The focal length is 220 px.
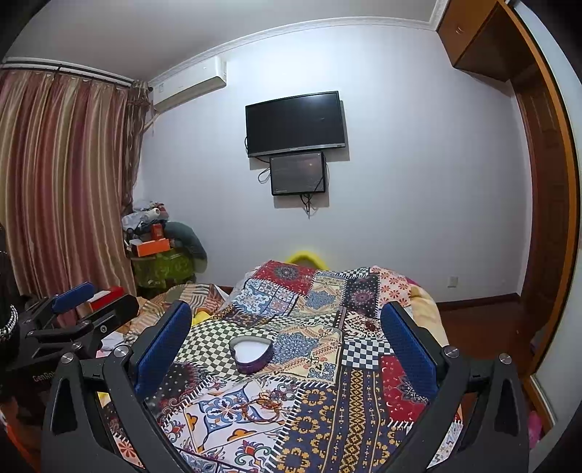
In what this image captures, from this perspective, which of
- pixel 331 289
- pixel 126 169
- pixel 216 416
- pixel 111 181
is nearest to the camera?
pixel 216 416

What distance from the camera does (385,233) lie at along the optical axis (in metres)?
1.512

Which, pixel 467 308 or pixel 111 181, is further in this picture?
pixel 111 181

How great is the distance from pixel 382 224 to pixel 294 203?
673 mm

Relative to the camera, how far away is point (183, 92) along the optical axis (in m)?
1.633

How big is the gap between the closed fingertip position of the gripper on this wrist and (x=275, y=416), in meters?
0.267

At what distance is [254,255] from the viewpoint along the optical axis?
1.843m

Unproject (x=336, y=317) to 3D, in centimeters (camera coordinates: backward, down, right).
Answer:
(-63.3, 23.1, 15.8)

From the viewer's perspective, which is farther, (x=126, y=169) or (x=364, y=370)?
(x=126, y=169)

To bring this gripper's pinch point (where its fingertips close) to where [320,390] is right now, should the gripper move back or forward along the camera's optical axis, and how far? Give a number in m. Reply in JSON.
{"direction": "forward", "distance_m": 0.197}

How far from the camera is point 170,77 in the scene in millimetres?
1690

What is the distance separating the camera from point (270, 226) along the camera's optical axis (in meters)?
1.753

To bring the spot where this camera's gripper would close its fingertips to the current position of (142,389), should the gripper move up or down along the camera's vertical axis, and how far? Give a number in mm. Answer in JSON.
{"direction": "down", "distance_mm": 18}

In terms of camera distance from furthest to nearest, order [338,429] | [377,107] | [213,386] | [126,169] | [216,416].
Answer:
[126,169], [377,107], [213,386], [216,416], [338,429]

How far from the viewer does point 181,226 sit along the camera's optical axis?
175.6 cm

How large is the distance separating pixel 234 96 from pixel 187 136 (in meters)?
0.579

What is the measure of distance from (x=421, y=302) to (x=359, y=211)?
3.125 ft

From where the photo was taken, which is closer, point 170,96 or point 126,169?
point 170,96

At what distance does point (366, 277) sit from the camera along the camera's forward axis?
90.6 cm

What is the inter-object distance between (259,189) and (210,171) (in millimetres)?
490

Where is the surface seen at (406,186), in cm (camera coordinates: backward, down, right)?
(-139.7, -38.2, 87.8)

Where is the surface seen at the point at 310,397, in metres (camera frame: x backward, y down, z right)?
(-0.310, 0.264, 0.045)

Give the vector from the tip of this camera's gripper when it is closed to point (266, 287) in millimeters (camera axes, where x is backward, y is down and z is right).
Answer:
(-735, 148, -66)

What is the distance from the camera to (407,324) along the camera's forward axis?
0.293 ft

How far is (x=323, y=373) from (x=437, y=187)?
5.073 ft

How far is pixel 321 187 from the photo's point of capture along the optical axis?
1.508 m

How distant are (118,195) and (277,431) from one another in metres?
2.244
